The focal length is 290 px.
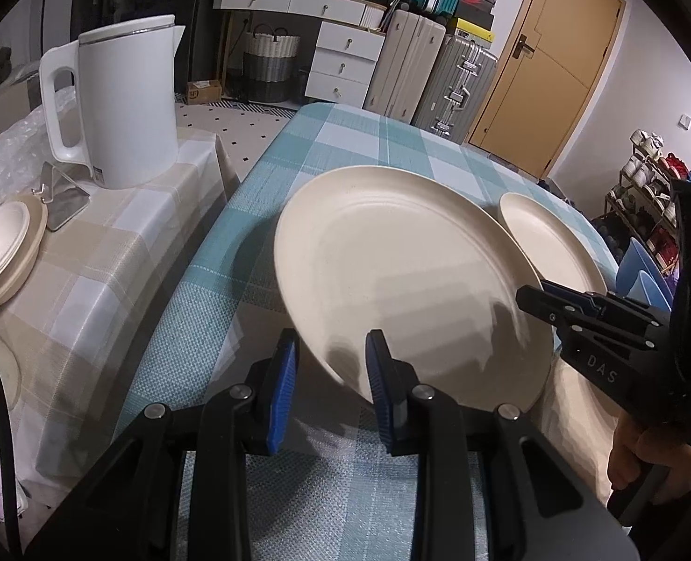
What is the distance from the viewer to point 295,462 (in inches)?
4.89

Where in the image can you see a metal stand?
[61,198]

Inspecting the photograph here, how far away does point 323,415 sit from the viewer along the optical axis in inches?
5.69

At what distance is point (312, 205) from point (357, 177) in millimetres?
47

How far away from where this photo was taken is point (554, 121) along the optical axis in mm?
1757

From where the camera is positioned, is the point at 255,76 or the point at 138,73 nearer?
the point at 138,73

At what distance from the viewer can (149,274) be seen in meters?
0.325

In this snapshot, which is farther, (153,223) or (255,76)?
(255,76)

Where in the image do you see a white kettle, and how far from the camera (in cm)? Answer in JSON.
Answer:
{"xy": [124, 100], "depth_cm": 23.2}

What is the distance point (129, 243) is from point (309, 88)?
1.750m

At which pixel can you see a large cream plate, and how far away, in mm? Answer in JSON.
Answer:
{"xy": [400, 268], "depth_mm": 190}

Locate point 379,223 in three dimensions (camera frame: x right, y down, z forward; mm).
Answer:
(25, -40, 200)

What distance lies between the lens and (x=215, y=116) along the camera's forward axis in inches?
53.87

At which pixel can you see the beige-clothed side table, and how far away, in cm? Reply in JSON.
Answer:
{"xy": [105, 259], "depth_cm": 24.9}

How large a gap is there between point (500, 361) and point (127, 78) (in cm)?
49.3

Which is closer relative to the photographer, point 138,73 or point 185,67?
point 138,73

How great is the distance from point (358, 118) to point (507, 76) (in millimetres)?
2275

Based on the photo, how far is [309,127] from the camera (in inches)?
13.85

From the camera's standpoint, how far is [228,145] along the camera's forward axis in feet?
3.942

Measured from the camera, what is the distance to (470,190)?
36.7cm

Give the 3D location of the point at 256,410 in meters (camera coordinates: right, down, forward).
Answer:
(-0.024, 0.037, 0.071)
